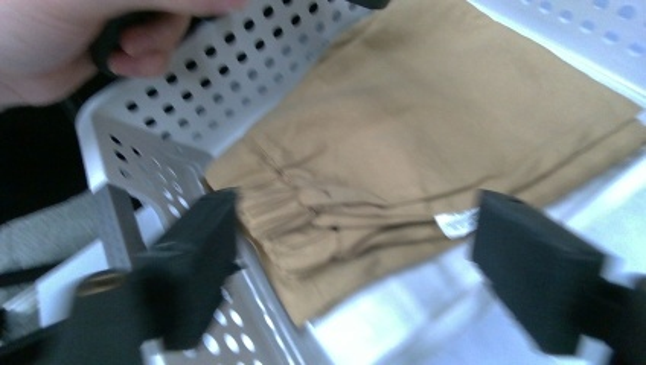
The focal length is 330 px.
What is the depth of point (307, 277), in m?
0.185
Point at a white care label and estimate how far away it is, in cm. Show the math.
Location: (456, 224)
Edges: (456, 213), (460, 238)
Apparent span = √((460 - 456)² + (238 - 213)²) = 25 px
Real span ≈ 1.3 cm
Depth = focal length × real span / apparent span = 330 × 1.3 / 25 = 17.2 cm
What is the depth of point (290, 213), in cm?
18.8
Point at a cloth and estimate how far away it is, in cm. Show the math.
Location: (436, 111)
Edges: (249, 237), (551, 53)
Apparent span = √((551 - 249)² + (237 - 53)²) = 354 px
Real span ≈ 21.4 cm
Depth = focal length × real span / apparent span = 330 × 21.4 / 354 = 19.9 cm
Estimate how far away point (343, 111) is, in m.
0.217
